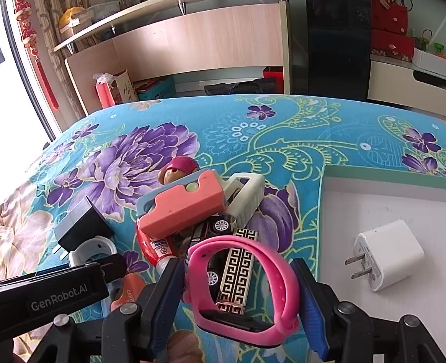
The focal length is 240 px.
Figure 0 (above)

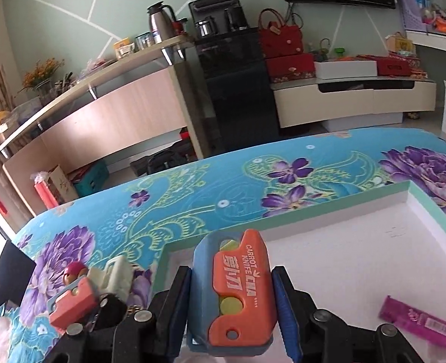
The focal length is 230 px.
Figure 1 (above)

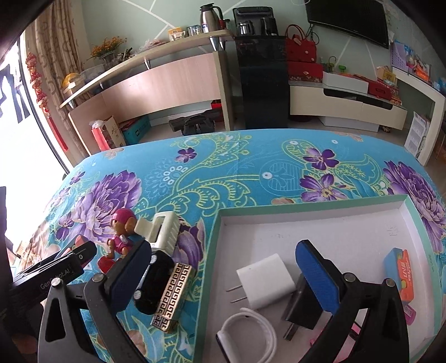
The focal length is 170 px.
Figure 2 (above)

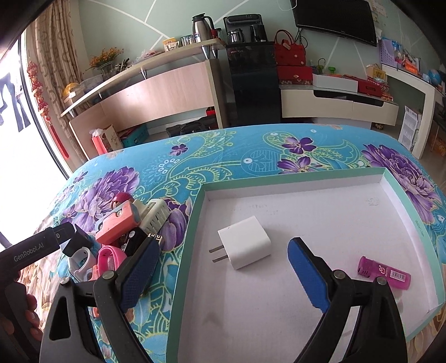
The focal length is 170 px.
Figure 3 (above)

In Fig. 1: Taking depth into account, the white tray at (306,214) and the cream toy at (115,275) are 21.3 cm apart.
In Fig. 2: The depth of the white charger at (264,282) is 12.9 cm.
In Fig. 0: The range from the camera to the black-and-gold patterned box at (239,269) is 15.5 cm.
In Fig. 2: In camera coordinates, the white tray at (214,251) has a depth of 17.0 cm.
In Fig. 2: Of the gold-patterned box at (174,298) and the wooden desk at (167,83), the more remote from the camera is the wooden desk.
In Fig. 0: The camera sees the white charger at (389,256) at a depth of 12.2 cm.
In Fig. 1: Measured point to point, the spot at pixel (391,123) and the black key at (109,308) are 178.4 cm apart.
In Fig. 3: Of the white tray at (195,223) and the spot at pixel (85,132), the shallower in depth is the white tray at (195,223).
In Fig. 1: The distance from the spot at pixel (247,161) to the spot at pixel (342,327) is 32.6 cm.
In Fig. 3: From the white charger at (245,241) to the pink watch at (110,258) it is 17.2 cm.
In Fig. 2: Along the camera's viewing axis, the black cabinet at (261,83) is 94.5 cm out.
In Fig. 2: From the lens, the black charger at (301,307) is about 9.8 cm away.
